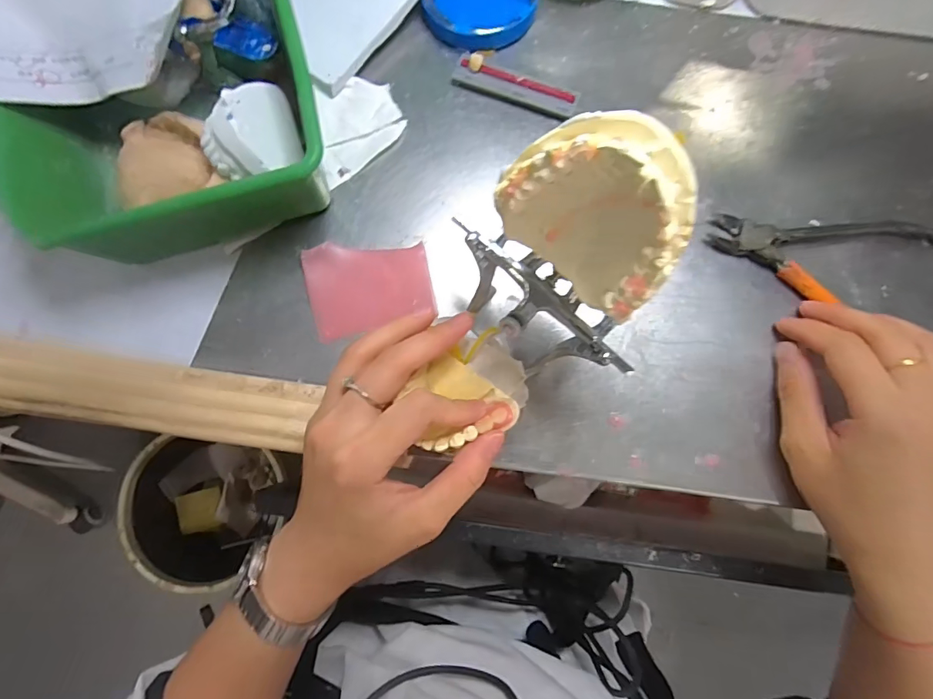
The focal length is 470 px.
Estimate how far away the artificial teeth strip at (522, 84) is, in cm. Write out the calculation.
Edge pixels: (455, 69), (578, 111)
Real size ≈ 8.5 cm
Size in the image = √((578 - 455)² + (111 - 69)²) = 130 px
Depth = focal length × real size / size in the image = 470 × 8.5 / 130 = 30.7 cm
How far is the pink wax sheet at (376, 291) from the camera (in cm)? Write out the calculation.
Edge pixels: (306, 291), (433, 292)
Real size ≈ 7.7 cm
Size in the image = √((433 - 306)² + (292 - 291)²) = 127 px
Depth = focal length × real size / size in the image = 470 × 7.7 / 127 = 28.5 cm
